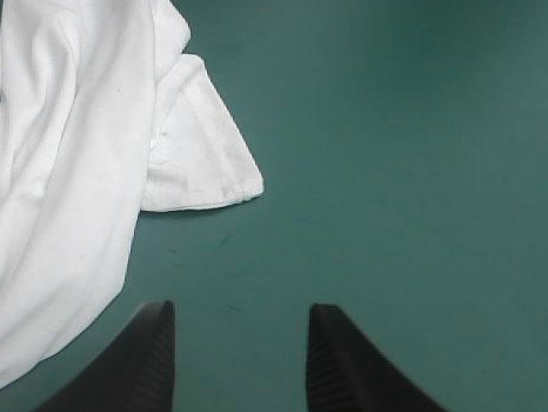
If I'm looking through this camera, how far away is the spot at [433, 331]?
Roughly 0.417 m from the viewpoint.
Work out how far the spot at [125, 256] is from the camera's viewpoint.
It's roughly 0.358 m from the lens.
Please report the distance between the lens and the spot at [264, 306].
Approximately 0.387 m.
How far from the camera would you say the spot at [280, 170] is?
0.423 m, roughly.
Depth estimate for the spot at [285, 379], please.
0.377 m or so.
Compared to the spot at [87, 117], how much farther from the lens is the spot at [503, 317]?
My estimate is 0.081 m.
